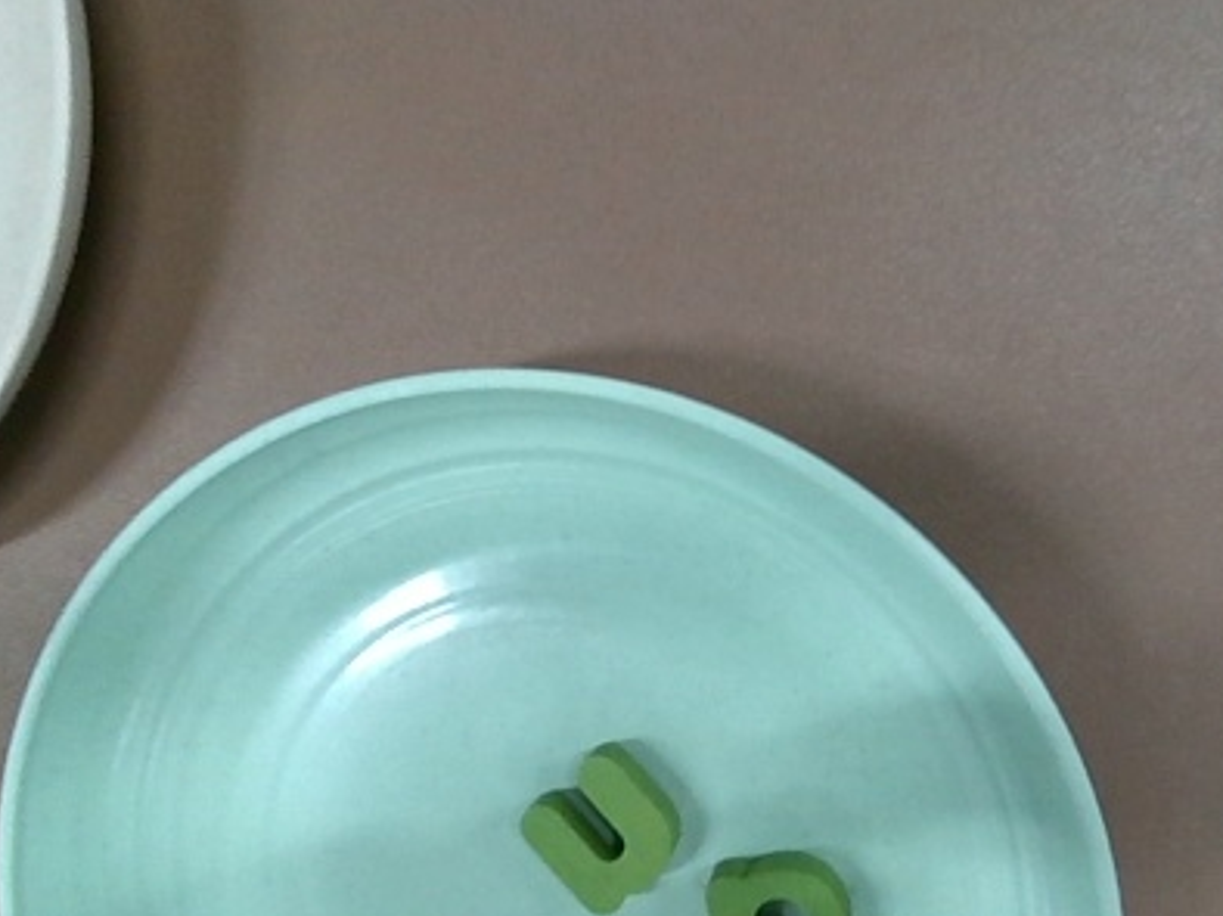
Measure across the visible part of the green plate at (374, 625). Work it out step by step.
Actual span ≈ 19.2 cm
Edges: (1, 829), (1100, 829)
Apparent span = 1100 − 1 = 1099 px
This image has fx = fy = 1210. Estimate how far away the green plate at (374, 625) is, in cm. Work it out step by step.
Depth = focal length × actual span / apparent span = 1210 × 19.2 / 1099 = 21.1 cm
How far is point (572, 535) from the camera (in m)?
0.211
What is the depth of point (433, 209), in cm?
21.4
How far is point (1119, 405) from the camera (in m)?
0.201
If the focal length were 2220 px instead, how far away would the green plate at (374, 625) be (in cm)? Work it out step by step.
Depth = focal length × actual span / apparent span = 2220 × 19.2 / 1099 = 38.8 cm
